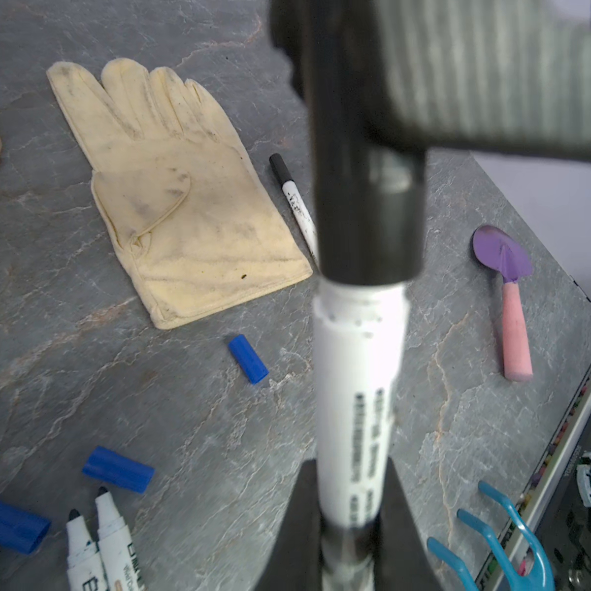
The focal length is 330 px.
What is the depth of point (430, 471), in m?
0.270
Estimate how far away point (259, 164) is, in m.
0.337
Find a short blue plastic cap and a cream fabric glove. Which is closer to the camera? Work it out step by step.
Short blue plastic cap: at (108, 466), depth ≈ 18.4 cm
Cream fabric glove: at (203, 241), depth ≈ 27.0 cm
Depths: 18.4 < 27.0
Closer: short blue plastic cap
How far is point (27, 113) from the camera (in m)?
0.263
